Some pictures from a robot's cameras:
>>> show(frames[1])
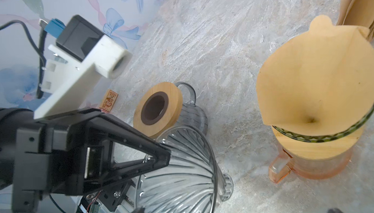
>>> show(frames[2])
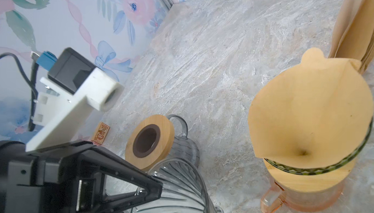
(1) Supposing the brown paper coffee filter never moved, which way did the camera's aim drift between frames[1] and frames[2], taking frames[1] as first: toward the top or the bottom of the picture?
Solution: the top
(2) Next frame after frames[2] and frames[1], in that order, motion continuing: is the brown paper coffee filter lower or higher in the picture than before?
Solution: higher
